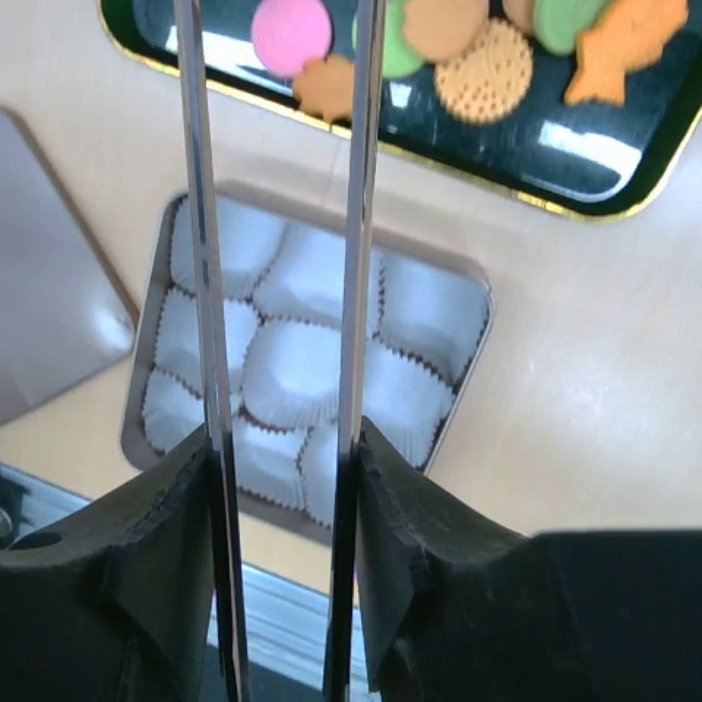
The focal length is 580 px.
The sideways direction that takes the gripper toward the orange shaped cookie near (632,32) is right.
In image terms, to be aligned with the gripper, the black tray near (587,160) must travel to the left.
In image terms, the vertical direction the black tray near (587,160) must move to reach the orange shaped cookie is up.
